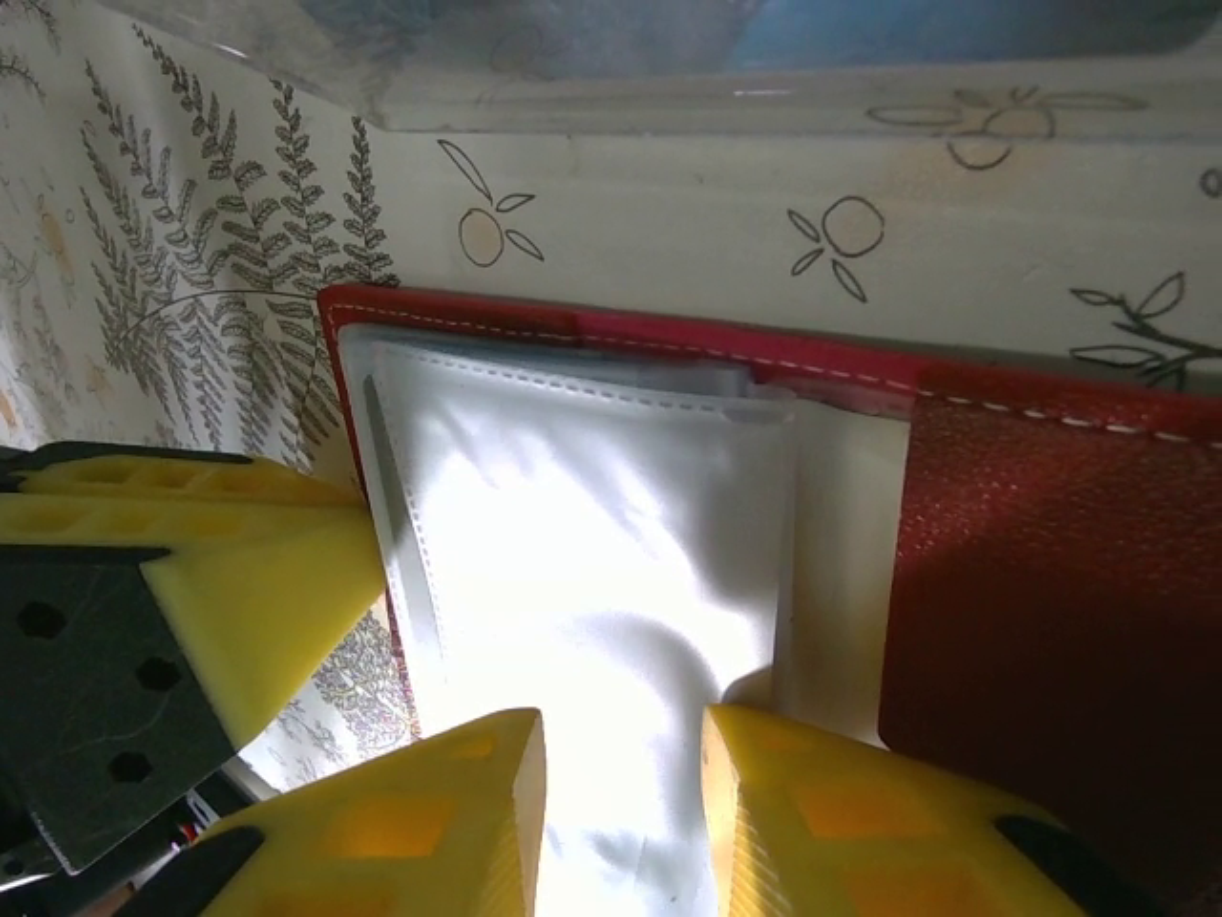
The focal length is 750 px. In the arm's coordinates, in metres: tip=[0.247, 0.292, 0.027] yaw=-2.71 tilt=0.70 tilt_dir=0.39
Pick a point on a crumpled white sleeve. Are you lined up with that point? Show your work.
Crumpled white sleeve: pixel (594, 554)
Spot straight below the gripper: (674, 697)
Error right in the picture ≈ -0.012 m
Error up in the picture ≈ 0.019 m
Picture right, in the arm's axes = (cos(yaw), sin(yaw)) = (cos(-2.71), sin(-2.71)) = (-0.908, -0.418)
Picture up, in the arm's axes = (-sin(yaw), cos(yaw)) = (0.418, -0.908)
Move = error right × picture right + error up × picture up = -0.012 × (-0.908, -0.418) + 0.019 × (0.418, -0.908) = (0.019, -0.012) m
Goal = tip + move = (0.247, 0.292) + (0.019, -0.012) = (0.266, 0.280) m
Distance to move = √(0.019² + (-0.012)²) = 0.022 m
Lined up (within 0.02 m)? 0.022 ≥ 0.02, so no
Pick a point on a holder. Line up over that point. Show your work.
Holder: pixel (1051, 595)
Spot straight below the gripper: (674, 697)
Error right in the picture ≈ 0.038 m
Error up in the picture ≈ 0.031 m
Picture right, in the arm's axes = (cos(yaw), sin(yaw)) = (cos(-2.71), sin(-2.71)) = (-0.908, -0.418)
Picture up, in the arm's axes = (-sin(yaw), cos(yaw)) = (0.418, -0.908)
Move = error right × picture right + error up × picture up = 0.038 × (-0.908, -0.418) + 0.031 × (0.418, -0.908) = (-0.022, -0.044) m
Goal = tip + move = (0.247, 0.292) + (-0.022, -0.044) = (0.225, 0.248) m
Distance to move = √((-0.022)² + (-0.044)²) = 0.049 m
Lined up to begin with (within 0.02 m)? 0.049 ≥ 0.02, so no
